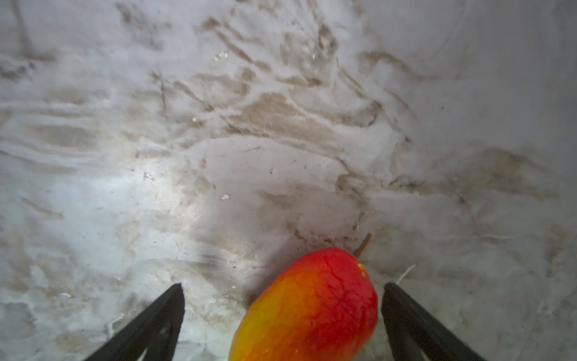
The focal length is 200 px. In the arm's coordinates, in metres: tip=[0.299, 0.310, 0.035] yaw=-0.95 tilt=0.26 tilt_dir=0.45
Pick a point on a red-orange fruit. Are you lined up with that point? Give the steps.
Red-orange fruit: at (312, 312)
Going straight down, the gripper lands at: (282, 294)
Offset right in the picture: about 0.011 m
Offset up in the picture: about 0.003 m
Picture right, in the arm's axes = (cos(yaw), sin(yaw)) = (cos(-0.95), sin(-0.95)) = (0.582, -0.813)
Picture up, in the arm's axes = (-sin(yaw), cos(yaw)) = (0.813, 0.582)
Move = offset right * picture right + offset up * picture up = 0.011 * (0.582, -0.813) + 0.003 * (0.813, 0.582) = (0.009, -0.007) m
Target = tip + move = (0.299, 0.310) + (0.009, -0.007) = (0.308, 0.303) m
Length of the move = sqrt(0.009^2 + (-0.007)^2) = 0.011 m
Lined up (within 0.02 m)? 0.011 < 0.02, so yes
